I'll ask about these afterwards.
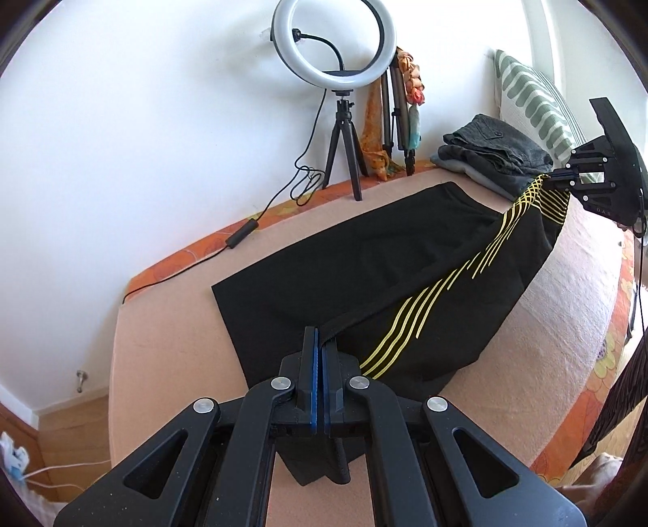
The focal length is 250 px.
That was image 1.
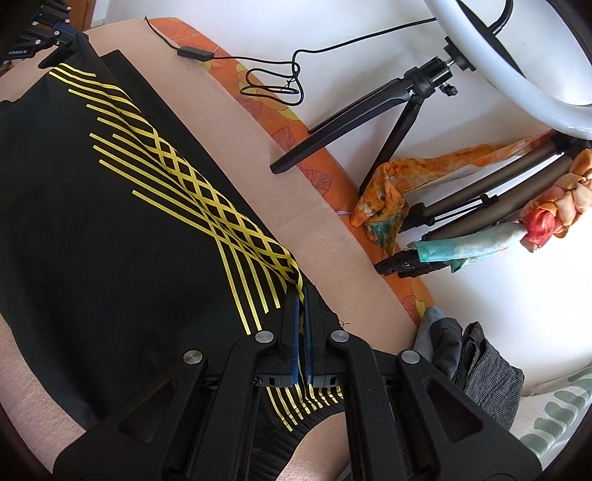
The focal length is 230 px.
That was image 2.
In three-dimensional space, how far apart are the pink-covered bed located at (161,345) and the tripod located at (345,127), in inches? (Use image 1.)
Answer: 19.5
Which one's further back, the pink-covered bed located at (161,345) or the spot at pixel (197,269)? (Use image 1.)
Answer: spot at pixel (197,269)
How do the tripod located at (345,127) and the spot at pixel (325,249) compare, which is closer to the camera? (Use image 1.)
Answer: spot at pixel (325,249)
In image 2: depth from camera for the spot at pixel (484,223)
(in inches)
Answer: 6.1
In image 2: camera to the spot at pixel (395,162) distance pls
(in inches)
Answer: 9.7
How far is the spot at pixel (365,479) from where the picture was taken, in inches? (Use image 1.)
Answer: 5.7
